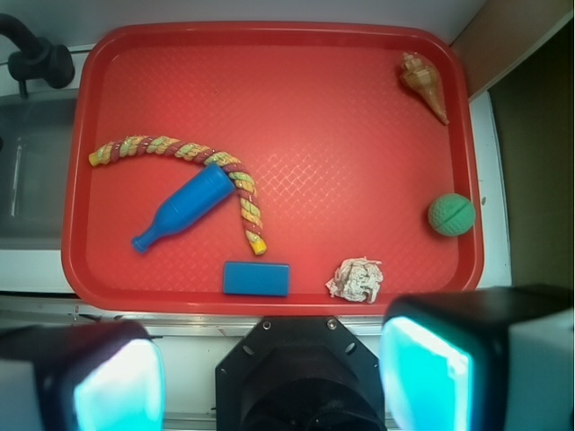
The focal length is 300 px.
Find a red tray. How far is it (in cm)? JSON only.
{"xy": [269, 31], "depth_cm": 30.7}
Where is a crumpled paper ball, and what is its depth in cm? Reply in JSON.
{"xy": [356, 278], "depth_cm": 25.7}
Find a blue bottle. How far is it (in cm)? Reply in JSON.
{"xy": [185, 206], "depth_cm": 26.4}
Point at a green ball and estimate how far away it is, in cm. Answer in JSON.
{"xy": [450, 214], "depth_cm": 27.0}
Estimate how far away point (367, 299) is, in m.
0.27
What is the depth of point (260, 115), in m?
0.30
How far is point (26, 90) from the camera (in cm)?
30.6
